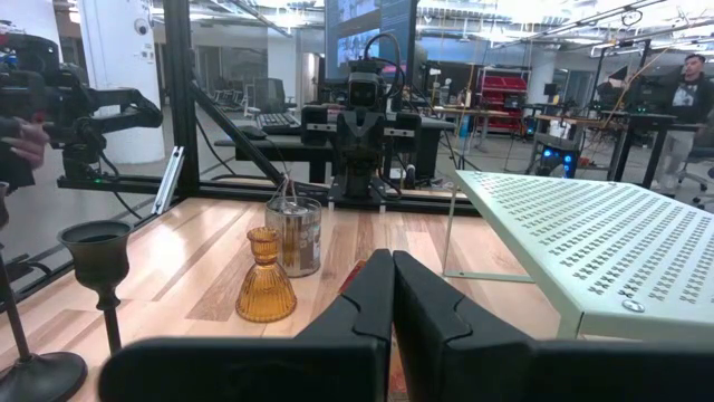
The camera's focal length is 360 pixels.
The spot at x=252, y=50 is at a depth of 3.8 m.
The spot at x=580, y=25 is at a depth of 4.1 m.
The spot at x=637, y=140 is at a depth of 3.6 m.
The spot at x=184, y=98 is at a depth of 0.7 m.
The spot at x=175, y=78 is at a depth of 0.7 m.
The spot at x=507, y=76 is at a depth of 4.2 m.
